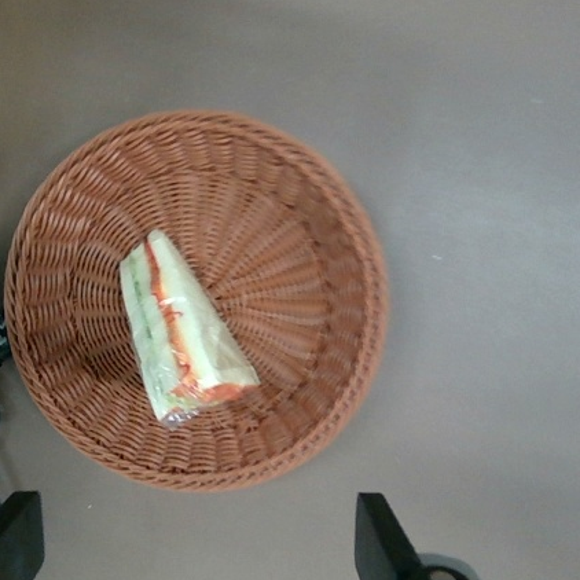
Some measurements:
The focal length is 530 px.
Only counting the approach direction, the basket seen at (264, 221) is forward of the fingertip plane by 28.3 cm.
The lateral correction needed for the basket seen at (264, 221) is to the right.
